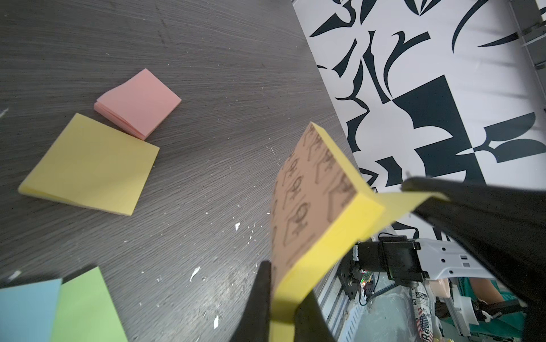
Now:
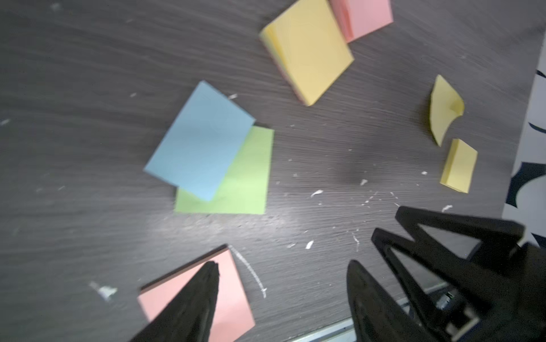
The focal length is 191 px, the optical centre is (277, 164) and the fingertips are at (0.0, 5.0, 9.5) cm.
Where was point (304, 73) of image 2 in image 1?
[107, 194]
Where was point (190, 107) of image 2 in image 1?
out of view
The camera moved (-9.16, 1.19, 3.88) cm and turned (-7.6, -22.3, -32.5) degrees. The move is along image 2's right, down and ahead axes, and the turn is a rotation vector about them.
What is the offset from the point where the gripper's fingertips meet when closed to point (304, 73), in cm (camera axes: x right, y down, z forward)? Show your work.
Match in image 1: (107, 194)
Lens distortion: small
Corrected for the turn = (107, 194) rotated by (7.6, 22.3, 32.5) degrees = (220, 107)
Shift in x = 220 − 304 = -84 px
Pixels from centre = 220 − 277 = -57 px
Depth = (focal length × move right − pixels from centre × move ahead) / shift = (191 × (-9.16) − (-57) × 3.88) / (-84) = (-1749.56 − (-221.16)) / (-84) = -1528.4 / (-84) = 18.2 cm
Right of the camera ≈ 2.6 cm
Down from the camera ≈ -8.1 cm
From the fingertips = (right, down, depth) − fingertips = (2.6, -8.1, 18.2) − (0.0, 5.0, 9.5) = (2.6, -13.1, 8.7) cm
Between the fingers? no
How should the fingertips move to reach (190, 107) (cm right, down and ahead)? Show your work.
Match in image 1: out of view, so can't triangulate
Estimated depth ≈ 14.6 cm
Right of the camera ≈ -6.7 cm
Down from the camera ≈ -4.1 cm
From the fingertips = (right, down, depth) − fingertips = (-6.7, -4.1, 14.6) − (0.0, 5.0, 9.5) = (-6.7, -9.1, 5.1) cm
Between the fingers? no
